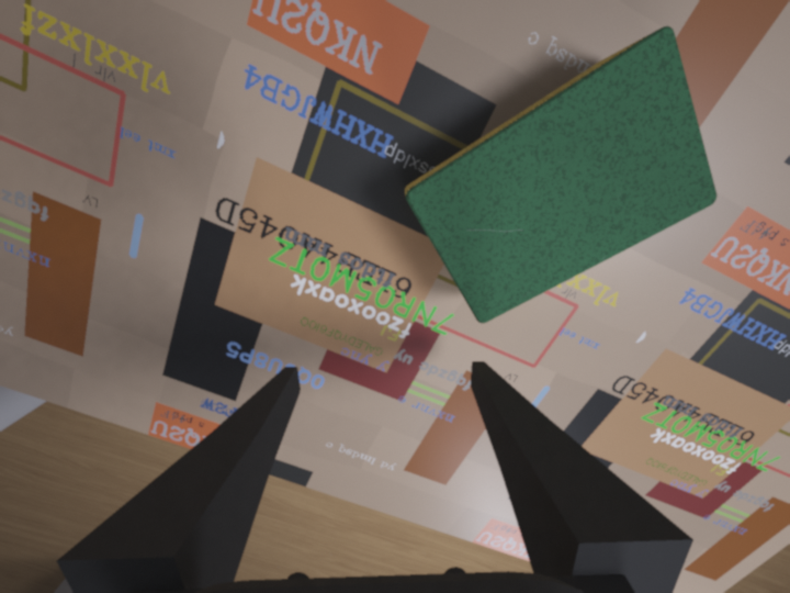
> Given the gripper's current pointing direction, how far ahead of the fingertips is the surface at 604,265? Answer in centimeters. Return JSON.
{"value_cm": 3.0}
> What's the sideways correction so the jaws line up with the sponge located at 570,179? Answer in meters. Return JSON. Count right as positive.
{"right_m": 0.078}
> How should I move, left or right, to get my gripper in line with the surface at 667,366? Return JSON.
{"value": "right"}
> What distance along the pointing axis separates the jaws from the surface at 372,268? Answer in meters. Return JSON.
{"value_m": 0.034}
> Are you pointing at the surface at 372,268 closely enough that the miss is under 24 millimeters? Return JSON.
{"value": false}
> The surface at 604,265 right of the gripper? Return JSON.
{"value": true}
